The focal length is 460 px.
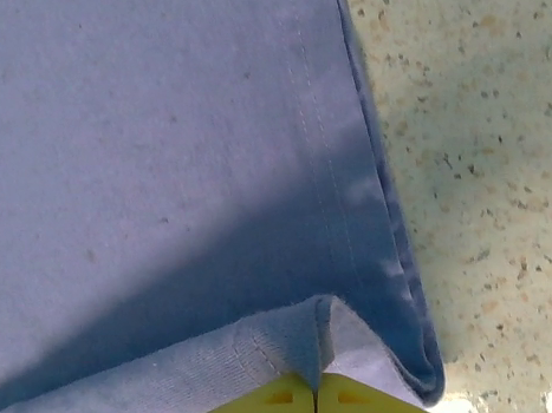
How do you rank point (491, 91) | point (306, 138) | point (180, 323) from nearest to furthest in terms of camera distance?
point (491, 91) → point (306, 138) → point (180, 323)

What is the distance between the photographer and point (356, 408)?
0.073 m

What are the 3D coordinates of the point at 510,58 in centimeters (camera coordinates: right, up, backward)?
(7.1, 4.5, -13.6)

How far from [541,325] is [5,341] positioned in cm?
23.0

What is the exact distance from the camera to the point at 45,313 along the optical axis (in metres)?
0.214

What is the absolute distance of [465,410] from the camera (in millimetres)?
147

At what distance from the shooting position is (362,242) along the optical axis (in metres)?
0.156

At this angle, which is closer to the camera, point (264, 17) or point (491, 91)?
point (491, 91)

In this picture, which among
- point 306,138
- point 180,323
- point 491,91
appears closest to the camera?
point 491,91

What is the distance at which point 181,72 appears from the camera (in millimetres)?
179

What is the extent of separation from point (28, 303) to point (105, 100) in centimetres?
10.1

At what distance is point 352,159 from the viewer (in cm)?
15.6

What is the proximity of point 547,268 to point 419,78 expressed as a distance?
0.072 m

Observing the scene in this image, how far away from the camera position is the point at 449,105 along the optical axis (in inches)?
5.64

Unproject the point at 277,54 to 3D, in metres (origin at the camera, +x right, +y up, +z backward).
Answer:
(0.001, 0.053, -0.164)

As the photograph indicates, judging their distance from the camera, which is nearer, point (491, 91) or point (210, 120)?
point (491, 91)

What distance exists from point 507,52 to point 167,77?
4.72 inches

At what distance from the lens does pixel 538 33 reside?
133mm

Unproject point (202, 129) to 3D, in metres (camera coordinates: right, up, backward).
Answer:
(-0.027, 0.029, -0.177)

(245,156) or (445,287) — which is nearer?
(445,287)

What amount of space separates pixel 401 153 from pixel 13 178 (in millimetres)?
171

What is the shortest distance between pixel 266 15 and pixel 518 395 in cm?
15.3

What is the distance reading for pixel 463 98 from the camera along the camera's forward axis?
0.142 m
